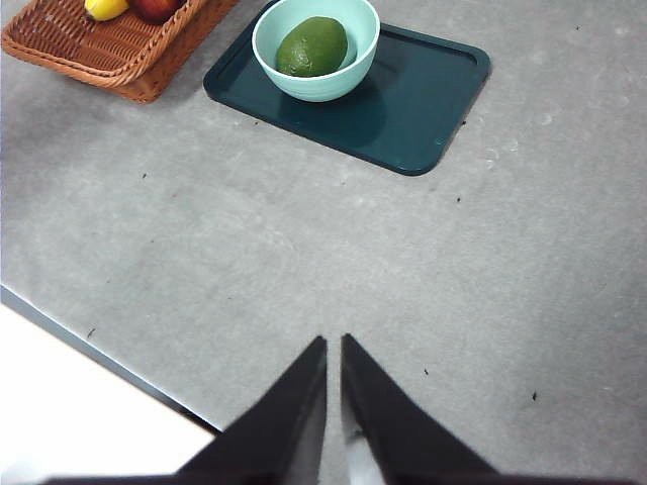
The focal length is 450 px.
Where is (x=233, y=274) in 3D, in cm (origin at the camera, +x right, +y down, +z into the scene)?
(-8.4, 2.8, 38.9)

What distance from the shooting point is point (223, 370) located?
354 millimetres

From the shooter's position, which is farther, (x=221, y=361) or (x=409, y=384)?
(x=221, y=361)

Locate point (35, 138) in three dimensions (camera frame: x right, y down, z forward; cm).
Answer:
(-31.8, -11.0, 49.2)

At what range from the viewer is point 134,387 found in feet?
1.17

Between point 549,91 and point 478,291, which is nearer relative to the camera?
point 478,291

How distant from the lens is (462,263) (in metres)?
0.37

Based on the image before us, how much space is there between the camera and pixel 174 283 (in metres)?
0.39

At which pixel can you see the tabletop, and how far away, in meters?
(302, 253), 0.391 meters

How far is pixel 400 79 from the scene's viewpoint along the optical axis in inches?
18.22

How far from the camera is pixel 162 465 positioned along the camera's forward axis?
32.6 cm

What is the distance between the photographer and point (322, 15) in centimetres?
45.4

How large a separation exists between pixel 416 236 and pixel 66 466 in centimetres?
31.8

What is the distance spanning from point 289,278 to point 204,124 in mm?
200

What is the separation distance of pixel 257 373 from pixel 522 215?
25.0cm

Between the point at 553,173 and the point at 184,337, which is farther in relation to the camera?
the point at 553,173

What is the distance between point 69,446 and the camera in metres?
0.34

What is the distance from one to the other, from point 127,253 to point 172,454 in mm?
179

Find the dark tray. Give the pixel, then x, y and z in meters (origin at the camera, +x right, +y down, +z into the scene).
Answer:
[425, 102], at (0.091, -0.135, 0.444)

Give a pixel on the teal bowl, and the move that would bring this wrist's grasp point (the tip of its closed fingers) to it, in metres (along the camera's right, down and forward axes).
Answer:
(358, 63), offset (0.023, -0.187, 0.280)

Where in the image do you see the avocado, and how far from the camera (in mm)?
(312,45), 423 mm
